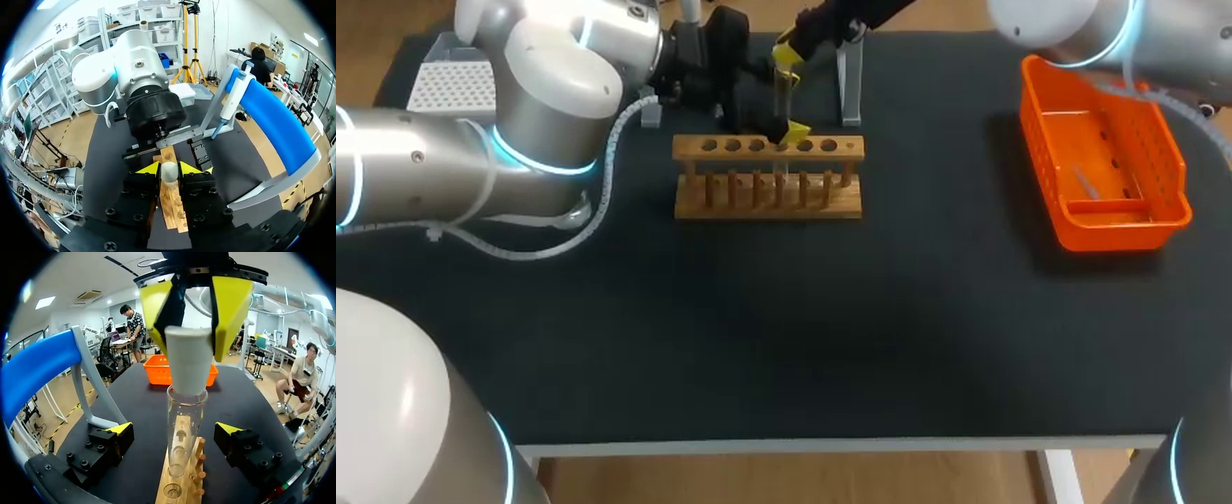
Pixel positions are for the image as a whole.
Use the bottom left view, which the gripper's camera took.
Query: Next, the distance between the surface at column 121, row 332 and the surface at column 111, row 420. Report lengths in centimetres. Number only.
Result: 583.9
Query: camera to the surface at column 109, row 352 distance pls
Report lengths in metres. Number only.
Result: 1.600
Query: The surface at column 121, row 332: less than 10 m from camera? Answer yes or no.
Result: yes
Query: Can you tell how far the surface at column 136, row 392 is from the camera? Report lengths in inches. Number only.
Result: 16.7
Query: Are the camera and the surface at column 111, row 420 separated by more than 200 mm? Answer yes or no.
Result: yes
